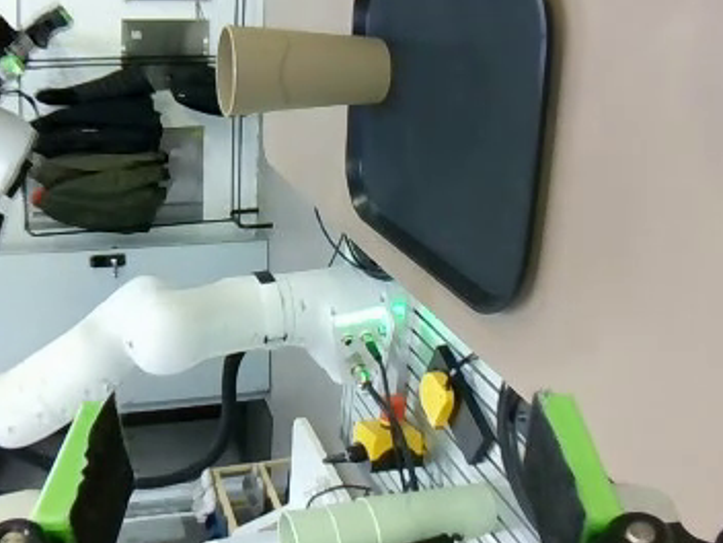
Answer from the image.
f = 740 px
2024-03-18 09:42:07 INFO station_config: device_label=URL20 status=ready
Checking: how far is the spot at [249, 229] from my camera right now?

Approx. 4.55 m.

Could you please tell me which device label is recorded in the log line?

URL20

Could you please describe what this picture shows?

A sideways view of a workspace shows a tan cup and a dark tray on a pale tabletop, with a white robot arm, cables and hanging jackets in the background and green-and-black gripper fingers at the edge.

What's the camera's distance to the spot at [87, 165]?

Approx. 3.88 m.

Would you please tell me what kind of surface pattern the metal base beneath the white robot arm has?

Parallel lines or grooves

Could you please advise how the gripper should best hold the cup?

Gently around its sides, without squeezing hard

